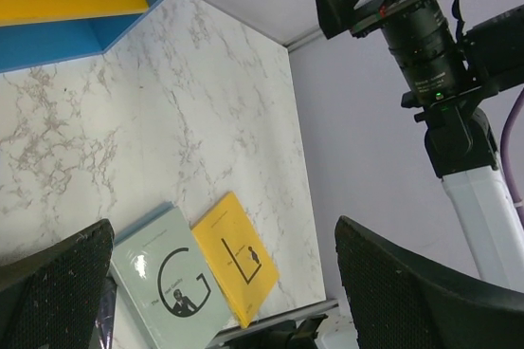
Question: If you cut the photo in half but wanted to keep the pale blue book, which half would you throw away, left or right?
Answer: Right.

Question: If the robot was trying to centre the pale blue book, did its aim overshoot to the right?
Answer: Yes.

